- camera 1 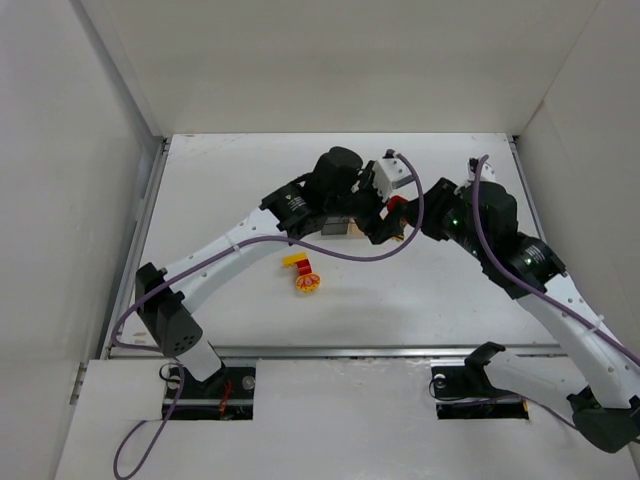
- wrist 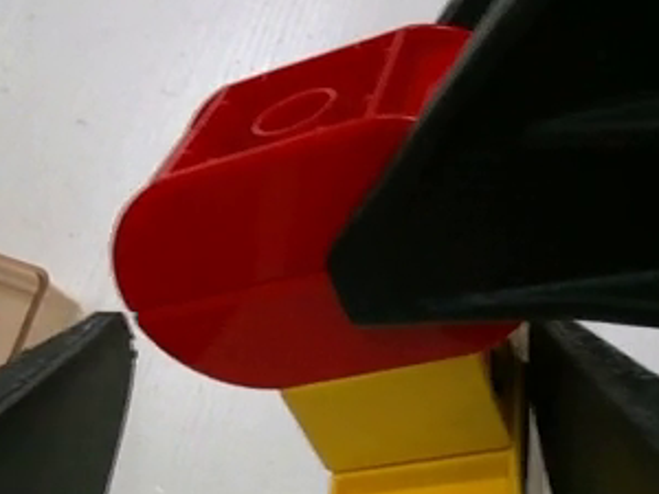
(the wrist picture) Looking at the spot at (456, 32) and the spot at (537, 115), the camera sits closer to the spot at (537, 115).
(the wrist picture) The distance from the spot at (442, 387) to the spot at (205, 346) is 3.5 centimetres.
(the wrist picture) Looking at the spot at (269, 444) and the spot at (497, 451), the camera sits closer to the spot at (497, 451).
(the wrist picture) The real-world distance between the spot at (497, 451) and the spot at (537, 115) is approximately 6.0 centimetres.
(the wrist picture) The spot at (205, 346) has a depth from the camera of 12.4 centimetres.
